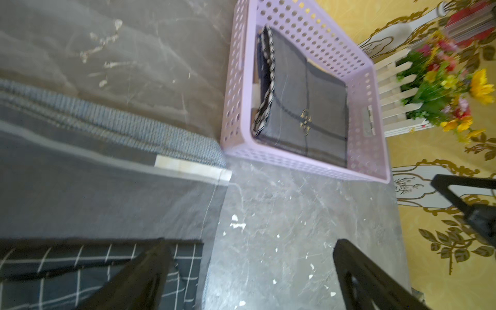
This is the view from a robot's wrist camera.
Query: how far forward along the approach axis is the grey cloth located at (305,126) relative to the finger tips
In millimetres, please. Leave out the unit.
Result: 204
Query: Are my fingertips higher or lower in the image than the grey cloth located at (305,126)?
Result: lower
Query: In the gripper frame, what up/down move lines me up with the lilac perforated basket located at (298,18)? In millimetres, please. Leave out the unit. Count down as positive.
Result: -144
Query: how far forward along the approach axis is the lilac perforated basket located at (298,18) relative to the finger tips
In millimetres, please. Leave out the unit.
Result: 303
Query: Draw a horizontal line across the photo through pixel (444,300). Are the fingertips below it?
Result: no
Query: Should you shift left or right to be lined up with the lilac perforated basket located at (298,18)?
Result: right
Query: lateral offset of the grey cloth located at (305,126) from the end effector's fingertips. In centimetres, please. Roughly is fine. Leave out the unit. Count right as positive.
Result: +9
